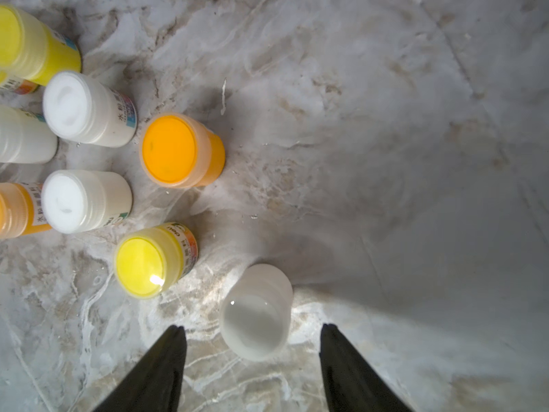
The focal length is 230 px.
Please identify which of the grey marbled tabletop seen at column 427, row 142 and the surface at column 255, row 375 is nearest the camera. grey marbled tabletop seen at column 427, row 142
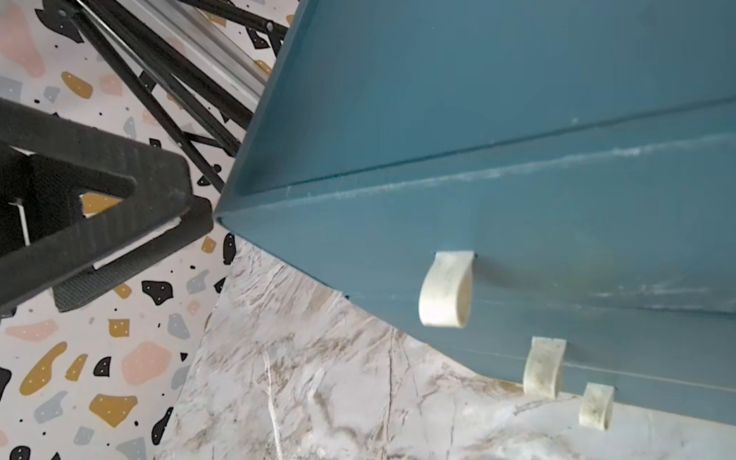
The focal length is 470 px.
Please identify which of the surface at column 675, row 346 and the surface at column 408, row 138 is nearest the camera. surface at column 408, row 138
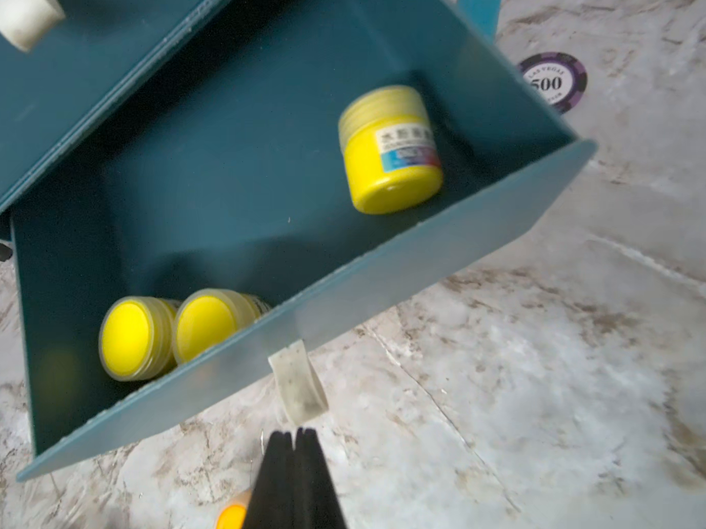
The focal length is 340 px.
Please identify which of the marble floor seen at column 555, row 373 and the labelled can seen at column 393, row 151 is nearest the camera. labelled can
